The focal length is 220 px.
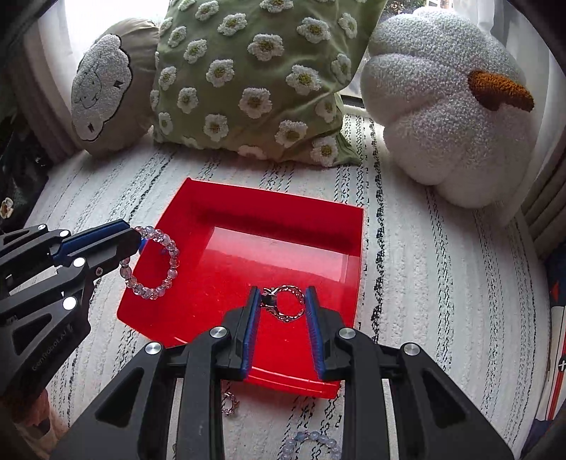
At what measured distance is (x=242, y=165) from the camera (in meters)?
0.328

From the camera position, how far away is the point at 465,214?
0.268m

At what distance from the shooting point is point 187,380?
0.172 feet

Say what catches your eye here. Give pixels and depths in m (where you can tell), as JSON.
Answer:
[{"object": "pale blue bead bracelet", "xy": [311, 442]}, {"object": "clear bead bracelet", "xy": [155, 265]}, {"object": "silver chain bracelet", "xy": [284, 304]}, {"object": "green flower cushion", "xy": [255, 78], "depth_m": 0.236}, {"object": "silver ring", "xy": [230, 403]}, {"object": "white pumpkin cushion", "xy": [445, 105], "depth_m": 0.177}]

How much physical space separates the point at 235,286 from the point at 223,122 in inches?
9.08

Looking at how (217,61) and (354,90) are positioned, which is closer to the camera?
(217,61)

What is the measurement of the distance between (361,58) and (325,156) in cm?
19.2

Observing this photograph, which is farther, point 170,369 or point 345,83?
point 345,83

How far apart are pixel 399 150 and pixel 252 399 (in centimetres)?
36.1

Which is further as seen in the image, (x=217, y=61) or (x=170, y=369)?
(x=217, y=61)

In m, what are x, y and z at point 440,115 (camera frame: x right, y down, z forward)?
(0.199, -0.150, 0.188)

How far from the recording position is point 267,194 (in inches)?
8.94

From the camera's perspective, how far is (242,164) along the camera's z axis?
0.329m

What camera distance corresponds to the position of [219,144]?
0.311 m

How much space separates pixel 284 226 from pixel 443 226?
0.777ft

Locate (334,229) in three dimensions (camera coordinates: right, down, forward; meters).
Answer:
(0.059, -0.007, 0.238)

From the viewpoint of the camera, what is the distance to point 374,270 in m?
0.232

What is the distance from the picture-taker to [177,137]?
1.075 feet
